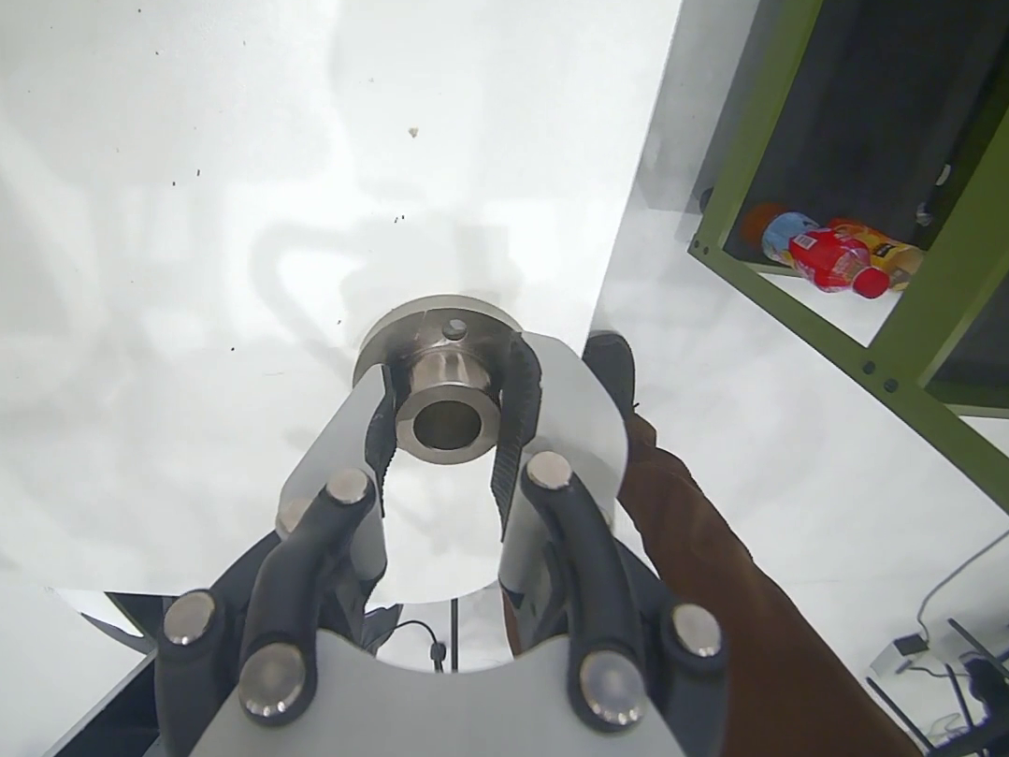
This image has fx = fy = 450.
Operator: one word, left or right: which side of the metal hub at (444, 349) is the bottle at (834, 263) on in the picture?
Robot: right
Operator: What depth direction, closer to the camera or farther from it, takes the metal hub to the bottle?
Robot: farther
Operator: Based on the image, is the bottle less than 3.6 cm across? Return a boolean.
Robot: false
